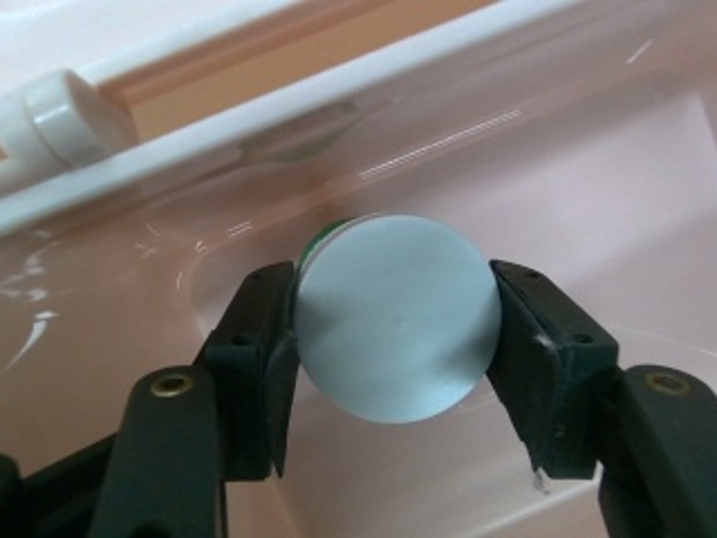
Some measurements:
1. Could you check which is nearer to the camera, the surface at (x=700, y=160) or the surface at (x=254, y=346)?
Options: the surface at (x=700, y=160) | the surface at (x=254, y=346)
the surface at (x=254, y=346)
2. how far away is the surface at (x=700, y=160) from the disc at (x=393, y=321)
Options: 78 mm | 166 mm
166 mm
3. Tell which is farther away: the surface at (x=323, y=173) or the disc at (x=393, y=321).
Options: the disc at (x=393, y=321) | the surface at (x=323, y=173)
the surface at (x=323, y=173)
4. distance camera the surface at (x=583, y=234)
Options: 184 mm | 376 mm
184 mm
